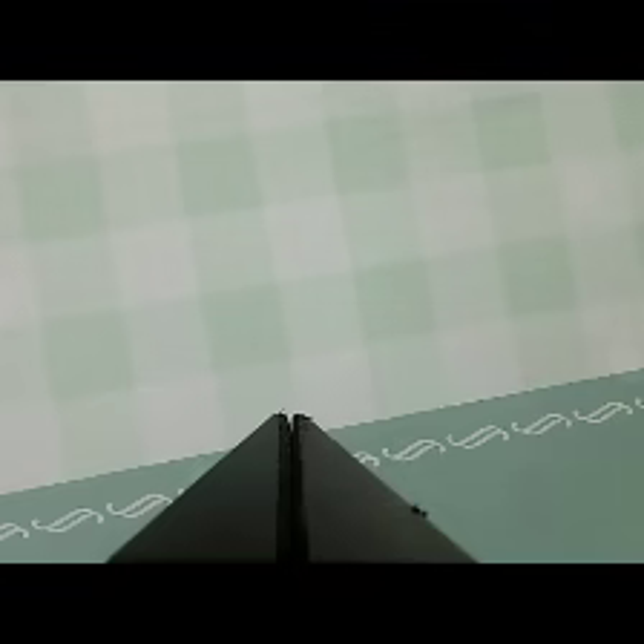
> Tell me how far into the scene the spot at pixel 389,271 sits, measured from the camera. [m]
0.35
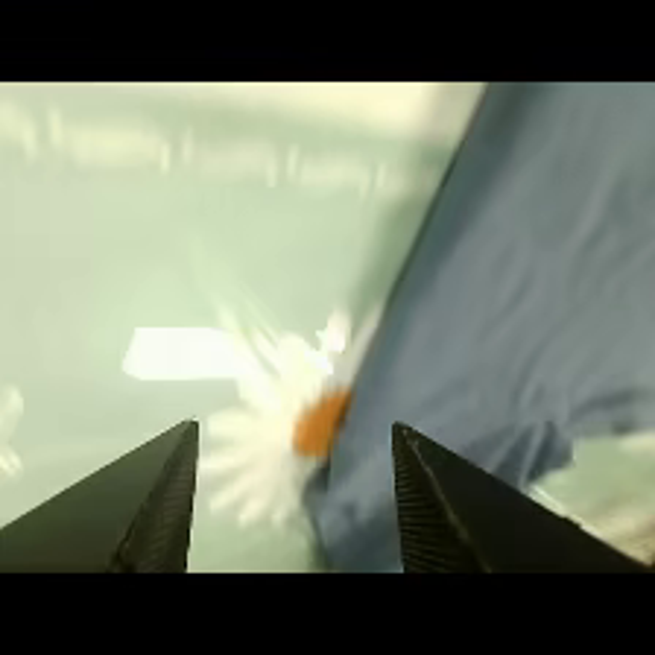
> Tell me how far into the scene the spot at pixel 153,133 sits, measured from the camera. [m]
0.19
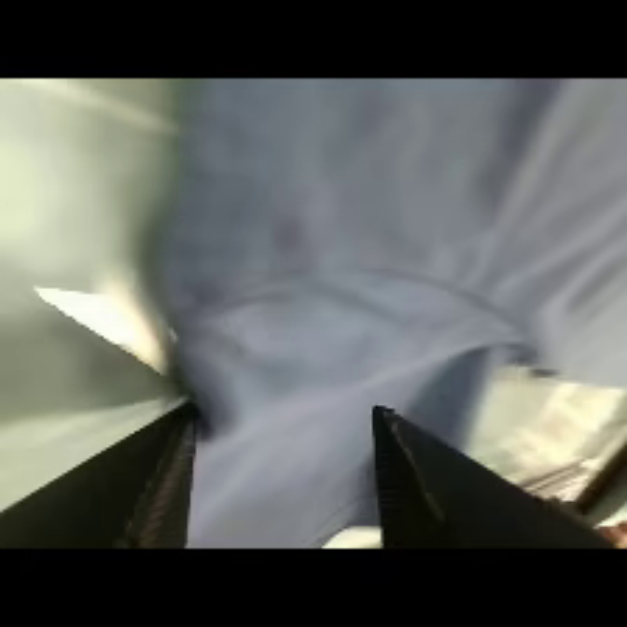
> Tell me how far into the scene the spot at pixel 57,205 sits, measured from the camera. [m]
0.12
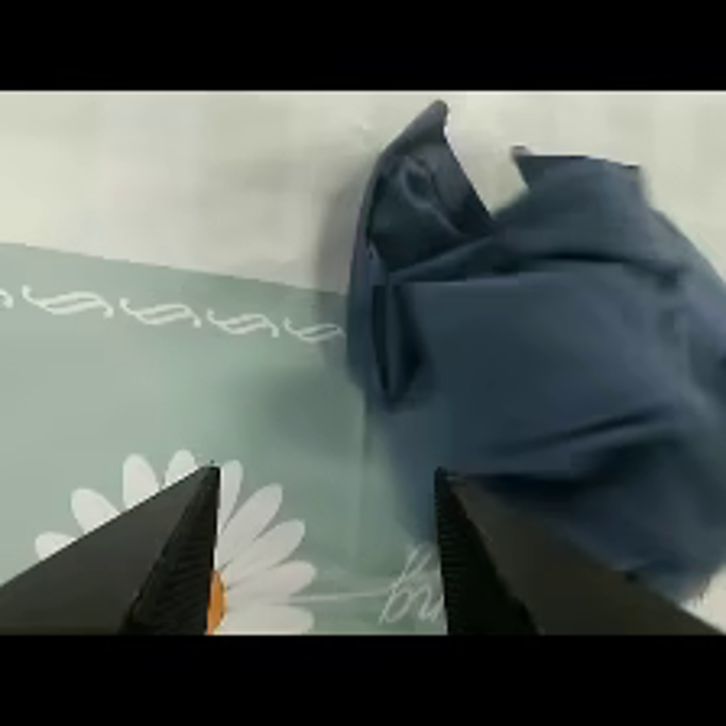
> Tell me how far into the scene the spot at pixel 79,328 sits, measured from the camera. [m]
0.28
